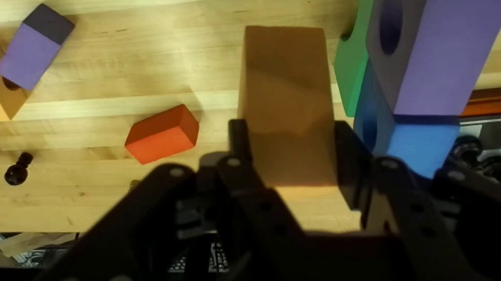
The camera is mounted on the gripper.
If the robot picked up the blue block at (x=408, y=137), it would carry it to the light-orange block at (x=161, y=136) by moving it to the left in the frame.
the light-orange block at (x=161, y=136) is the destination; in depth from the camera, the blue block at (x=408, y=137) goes farther
